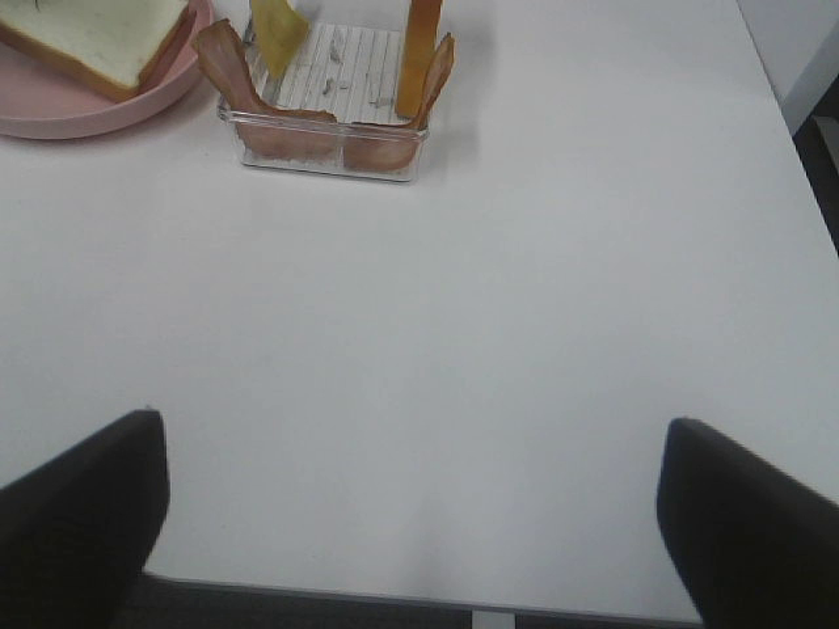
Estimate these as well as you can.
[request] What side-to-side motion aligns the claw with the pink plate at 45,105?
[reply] 24.7 cm left
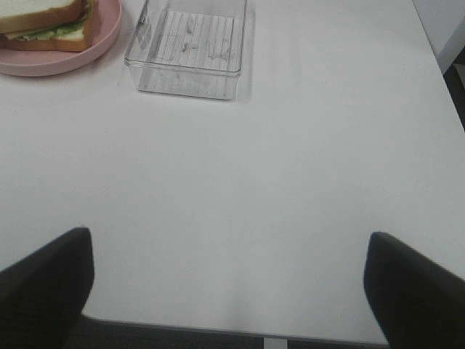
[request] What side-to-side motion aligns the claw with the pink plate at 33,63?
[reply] 23.7 cm left
